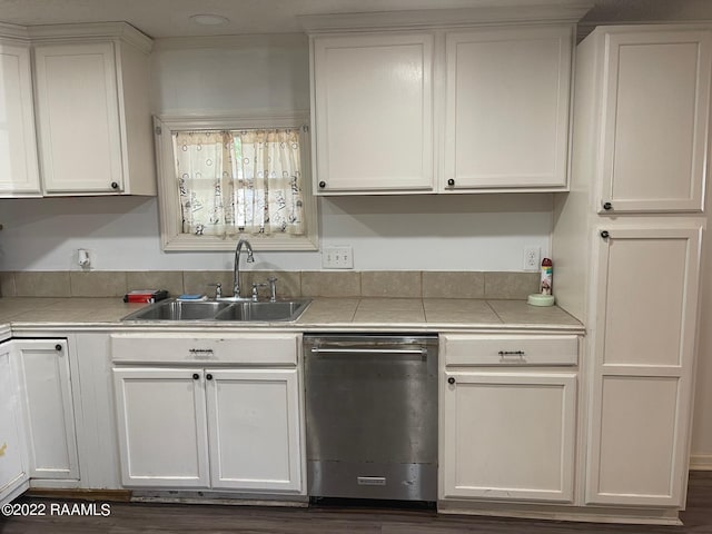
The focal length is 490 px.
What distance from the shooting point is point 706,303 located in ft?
7.89

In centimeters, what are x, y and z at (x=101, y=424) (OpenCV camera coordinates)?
(-114, 71, 221)

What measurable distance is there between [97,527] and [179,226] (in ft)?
4.79

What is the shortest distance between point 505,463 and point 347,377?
766 millimetres

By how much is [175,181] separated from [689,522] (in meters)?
2.90

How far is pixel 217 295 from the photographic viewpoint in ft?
8.58

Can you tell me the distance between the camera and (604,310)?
1.97 meters

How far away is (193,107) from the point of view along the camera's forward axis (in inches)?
101

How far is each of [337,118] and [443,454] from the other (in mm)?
1541

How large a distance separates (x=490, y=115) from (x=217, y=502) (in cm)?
214

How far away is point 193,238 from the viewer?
2650 millimetres

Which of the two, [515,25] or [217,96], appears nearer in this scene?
[515,25]

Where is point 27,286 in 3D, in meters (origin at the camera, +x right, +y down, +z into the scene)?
(-1.83, 0.11, 2.74)

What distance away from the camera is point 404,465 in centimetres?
212

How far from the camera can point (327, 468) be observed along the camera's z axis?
84.7 inches

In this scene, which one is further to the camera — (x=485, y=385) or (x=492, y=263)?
(x=492, y=263)

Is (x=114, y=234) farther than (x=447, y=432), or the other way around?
(x=114, y=234)

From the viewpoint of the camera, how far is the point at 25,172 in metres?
2.34

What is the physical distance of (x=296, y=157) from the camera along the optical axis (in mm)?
2564

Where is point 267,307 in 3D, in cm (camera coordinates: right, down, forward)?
(-46, 21, 254)

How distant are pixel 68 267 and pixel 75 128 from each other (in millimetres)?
821
